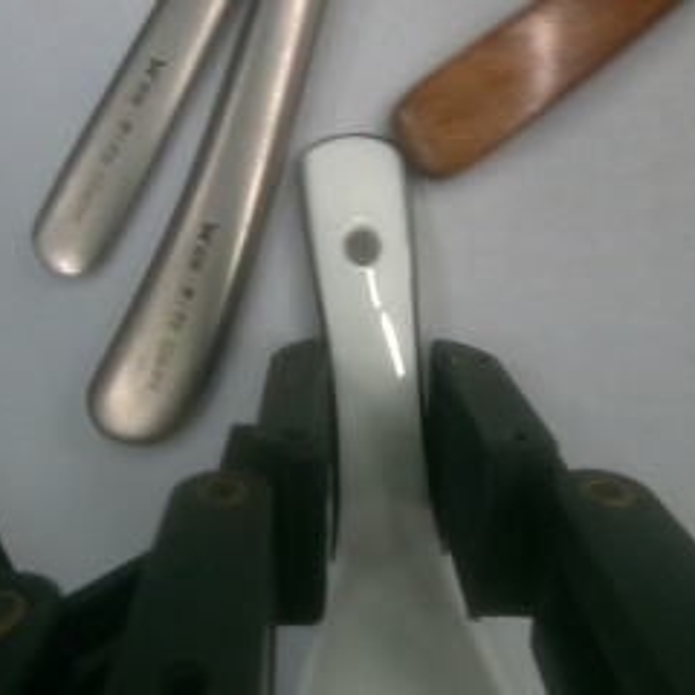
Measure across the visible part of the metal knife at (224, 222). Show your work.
Physical size ≈ 1.3 cm
Edge pixels: (180, 204), (258, 236)
Size in the image = sqrt((258 - 180)^2 + (236 - 204)^2) = 84 px
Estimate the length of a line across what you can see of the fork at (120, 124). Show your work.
Physical size ≈ 1.2 cm
Edge pixels: (97, 113), (161, 146)
Size in the image = sqrt((161 - 97)^2 + (146 - 113)^2) = 72 px
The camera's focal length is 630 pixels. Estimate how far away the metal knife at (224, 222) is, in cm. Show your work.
Distance from the camera = focal length * physical size / size in the image = 630 * 1.3 / 84 = 9.8 cm
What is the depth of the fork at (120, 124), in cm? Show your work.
Distance from the camera = focal length * physical size / size in the image = 630 * 1.2 / 72 = 10.5 cm
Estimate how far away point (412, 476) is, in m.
0.09
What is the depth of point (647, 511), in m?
0.06
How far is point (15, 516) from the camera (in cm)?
11.2
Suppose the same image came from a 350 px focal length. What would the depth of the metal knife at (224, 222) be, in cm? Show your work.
Distance from the camera = focal length * physical size / size in the image = 350 * 1.3 / 84 = 5.4 cm
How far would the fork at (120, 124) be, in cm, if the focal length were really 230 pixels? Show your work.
Distance from the camera = focal length * physical size / size in the image = 230 * 1.2 / 72 = 3.8 cm
